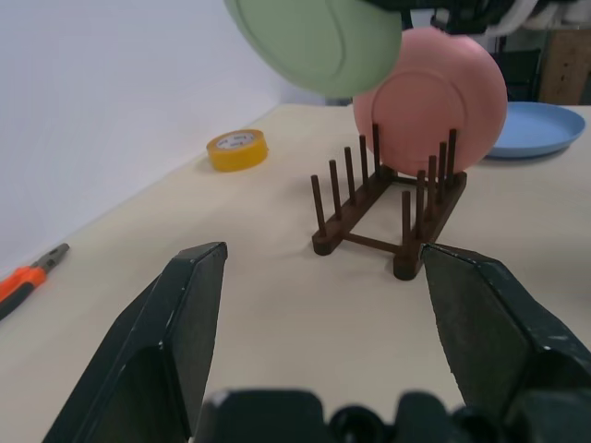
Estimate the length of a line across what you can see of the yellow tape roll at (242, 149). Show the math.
True size ≈ 10.2 cm
Opposite edges: (208, 158), (266, 143)
Size in the image = √((266 − 208)² + (158 − 143)²) = 60 px
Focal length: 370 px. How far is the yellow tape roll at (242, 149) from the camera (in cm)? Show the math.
Distance = focal length × true size ÷ size in the image = 370 × 10.2 ÷ 60 = 62.9 cm
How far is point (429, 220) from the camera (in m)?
0.38
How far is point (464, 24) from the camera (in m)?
0.25
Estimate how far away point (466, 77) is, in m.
0.36
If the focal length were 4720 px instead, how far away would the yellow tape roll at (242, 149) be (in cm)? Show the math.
Distance = focal length × true size ÷ size in the image = 4720 × 10.2 ÷ 60 = 802.4 cm
